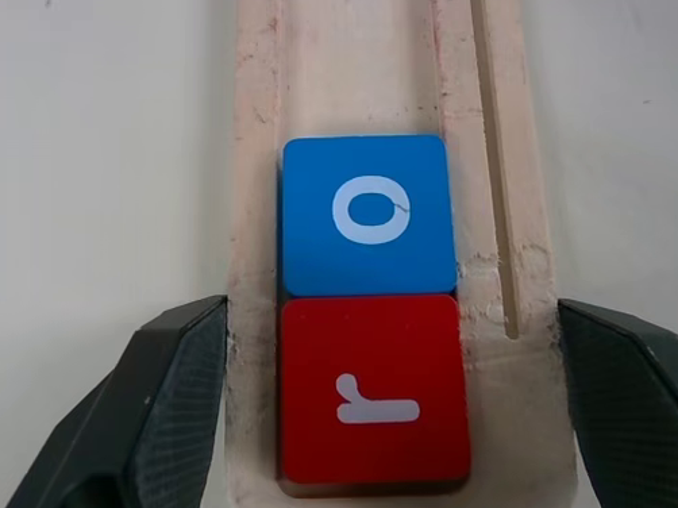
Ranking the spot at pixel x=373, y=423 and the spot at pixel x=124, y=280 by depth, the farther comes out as the spot at pixel x=124, y=280.
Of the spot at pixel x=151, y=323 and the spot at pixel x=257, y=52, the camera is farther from the spot at pixel x=257, y=52.
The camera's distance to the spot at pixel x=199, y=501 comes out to 81 millimeters.
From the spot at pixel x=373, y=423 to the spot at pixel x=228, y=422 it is 27 millimeters.
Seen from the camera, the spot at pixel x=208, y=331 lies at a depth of 89 millimeters.
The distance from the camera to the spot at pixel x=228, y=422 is 95 millimeters.
